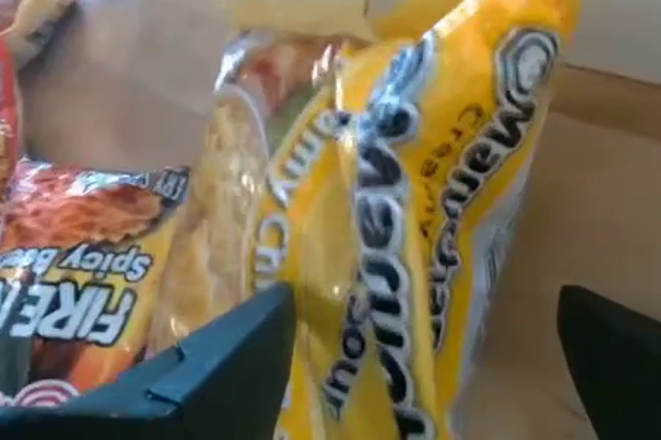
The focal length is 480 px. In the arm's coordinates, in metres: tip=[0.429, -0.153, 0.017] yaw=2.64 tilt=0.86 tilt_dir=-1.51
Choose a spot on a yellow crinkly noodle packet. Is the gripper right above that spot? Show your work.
Yellow crinkly noodle packet: pixel (405, 225)
Where the gripper would land: (430, 305)
Offset right in the picture ≈ 0.010 m (measured parallel to the ground, though from here the point appears left of the landing spot)
Offset up in the picture ≈ 0.008 m
Picture right, in the arm's axes = (cos(yaw), sin(yaw)) = (cos(2.64), sin(2.64)) = (-0.877, 0.481)
Picture up, in the arm's axes = (-sin(yaw), cos(yaw)) = (-0.481, -0.877)
Move = offset right × picture right + offset up × picture up = 0.010 × (-0.877, 0.481) + 0.008 × (-0.481, -0.877) = (-0.013, -0.002) m
Target = tip + move = (0.429, -0.153) + (-0.013, -0.002) = (0.416, -0.155) m
Length of the move = √((-0.013)² + (-0.002)²) = 0.013 m
Lined up (within 0.02 m)? 0.013 < 0.02, so yes
